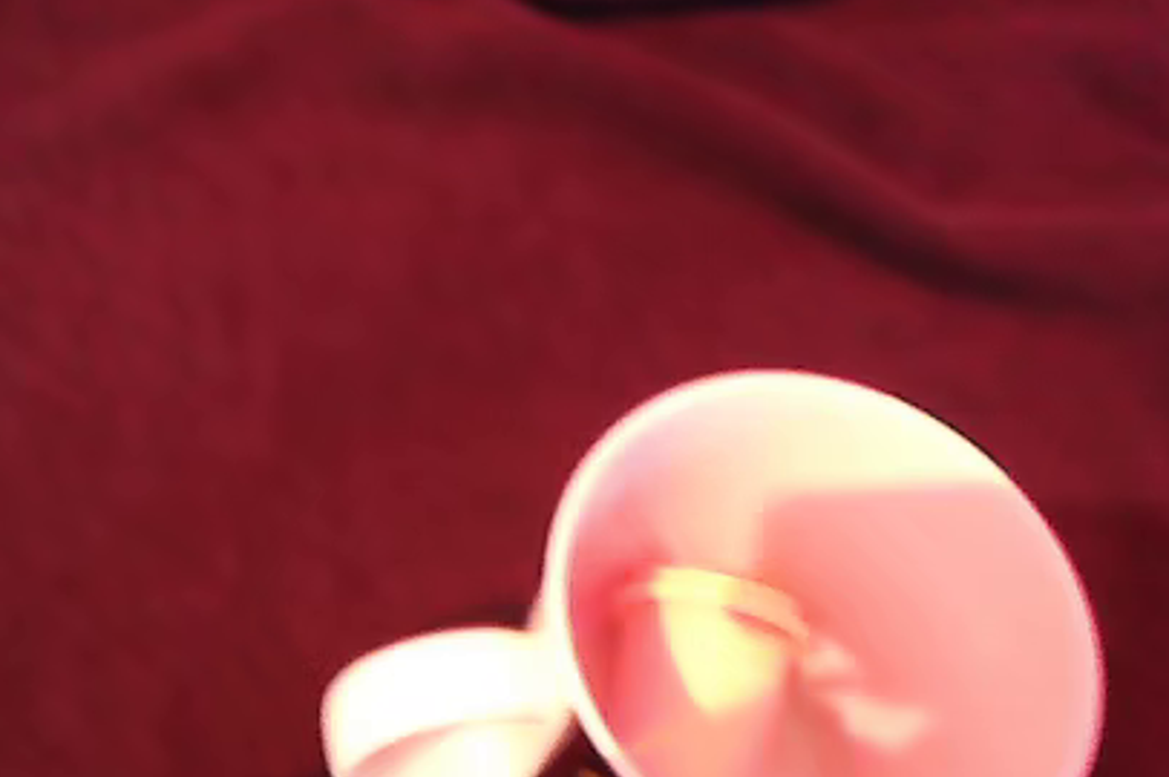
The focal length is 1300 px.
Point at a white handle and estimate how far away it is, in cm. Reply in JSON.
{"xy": [456, 715], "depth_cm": 18.7}
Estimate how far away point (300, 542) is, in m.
0.265
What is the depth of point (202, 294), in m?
0.285
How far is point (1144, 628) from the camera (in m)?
0.285
